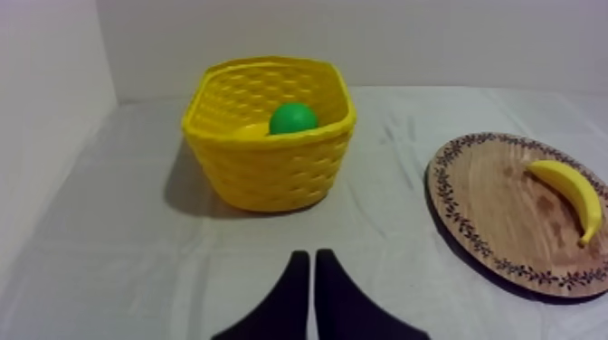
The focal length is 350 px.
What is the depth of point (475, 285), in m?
0.312
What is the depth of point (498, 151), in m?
0.498
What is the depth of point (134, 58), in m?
0.624
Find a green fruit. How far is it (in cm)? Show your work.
Pixel: (294, 118)
Endpoints: (270, 120), (315, 115)
Span in pixels = √((315 - 270)² + (120 - 115)²) = 45 px
True span ≈ 6.3 cm
Depth = focal length · true span / span in pixels = 350 · 6.3 / 45 = 49.0 cm
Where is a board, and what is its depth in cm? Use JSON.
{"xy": [493, 203], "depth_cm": 40.4}
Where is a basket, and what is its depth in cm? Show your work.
Pixel: (270, 167)
Endpoints: (182, 127), (349, 141)
Span in pixels = √((349 - 182)² + (141 - 127)²) = 168 px
True span ≈ 18.1 cm
Depth = focal length · true span / span in pixels = 350 · 18.1 / 168 = 37.7 cm
